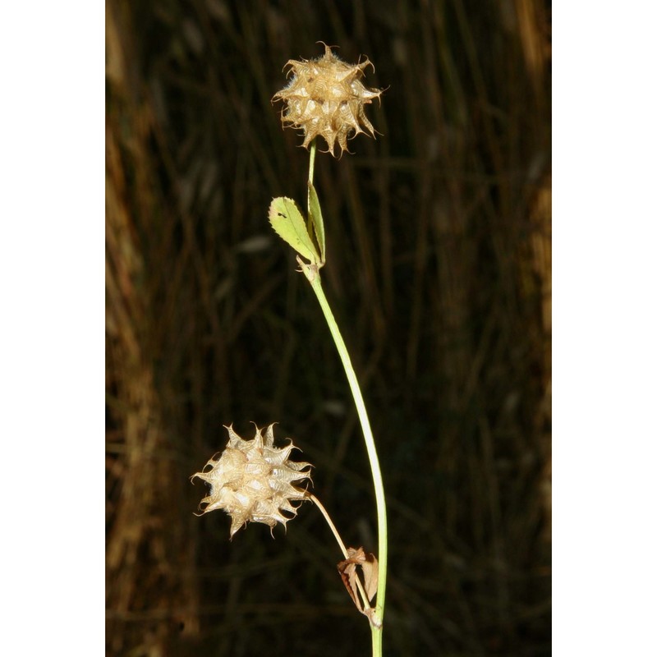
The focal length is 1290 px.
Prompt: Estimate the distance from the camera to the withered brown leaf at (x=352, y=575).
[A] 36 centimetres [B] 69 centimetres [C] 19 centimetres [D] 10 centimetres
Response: [C]

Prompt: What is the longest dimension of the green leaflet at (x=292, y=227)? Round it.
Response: 1 centimetre.

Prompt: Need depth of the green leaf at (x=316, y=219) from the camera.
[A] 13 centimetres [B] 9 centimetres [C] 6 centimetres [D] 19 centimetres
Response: [D]

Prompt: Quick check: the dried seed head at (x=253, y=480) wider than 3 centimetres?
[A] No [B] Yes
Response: [A]

